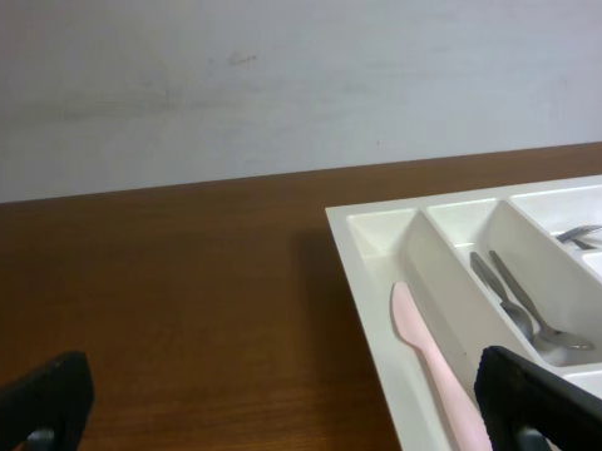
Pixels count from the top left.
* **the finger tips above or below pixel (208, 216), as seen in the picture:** Below
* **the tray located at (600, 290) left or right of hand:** Right
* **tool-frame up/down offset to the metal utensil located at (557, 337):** Down by 137 mm
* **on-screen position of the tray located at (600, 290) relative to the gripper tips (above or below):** Above
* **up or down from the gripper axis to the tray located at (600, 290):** Down
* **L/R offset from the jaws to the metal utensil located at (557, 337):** Right by 203 mm
